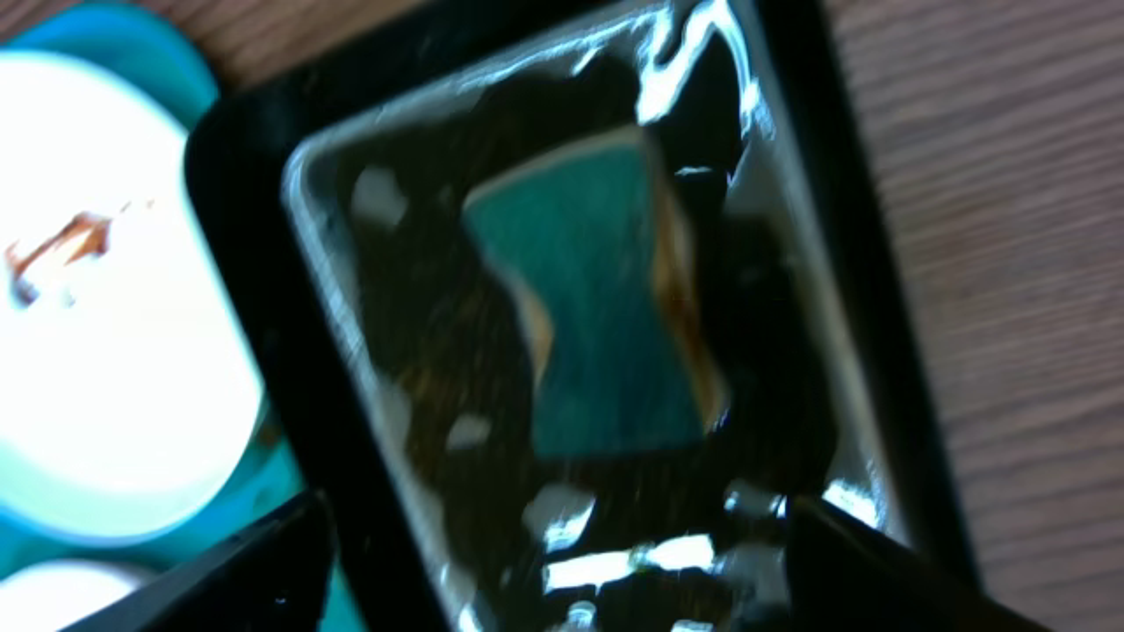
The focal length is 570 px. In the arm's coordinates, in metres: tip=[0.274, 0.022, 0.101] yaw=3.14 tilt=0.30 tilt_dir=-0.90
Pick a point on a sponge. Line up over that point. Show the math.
Sponge: at (598, 301)
Where the gripper would land: (608, 377)
Gap right in the picture ≈ -0.003 m
Gap up in the picture ≈ 0.024 m
Picture right, in the arm's axes = (cos(yaw), sin(yaw)) = (cos(3.14), sin(3.14)) = (-1.000, 0.002)
Picture up, in the arm's axes = (-sin(yaw), cos(yaw)) = (-0.002, -1.000)
Move = gap right × picture right + gap up × picture up = -0.003 × (-1.000, 0.002) + 0.024 × (-0.002, -1.000) = (0.003, -0.024) m
Target = tip + move = (0.274, 0.022) + (0.003, -0.024) = (0.277, -0.002) m
Length of the move = √(0.003² + (-0.024)²) = 0.024 m
Already lined up (within 0.02 m)? 0.024 ≥ 0.02, so no
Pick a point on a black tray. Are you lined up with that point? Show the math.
Black tray: at (237, 193)
Where the gripper would land: (608, 377)
Gap right in the picture ≈ -0.125 m
Gap up in the picture ≈ 0.055 m
Picture right, in the arm's axes = (cos(yaw), sin(yaw)) = (cos(3.14), sin(3.14)) = (-1.000, 0.002)
Picture up, in the arm's axes = (-sin(yaw), cos(yaw)) = (-0.002, -1.000)
Move = gap right × picture right + gap up × picture up = -0.125 × (-1.000, 0.002) + 0.055 × (-0.002, -1.000) = (0.125, -0.055) m
Target = tip + move = (0.274, 0.022) + (0.125, -0.055) = (0.399, -0.033) m
Length of the move = √(0.125² + (-0.055)²) = 0.137 m
Lined up (within 0.02 m)? 0.137 ≥ 0.02, so no
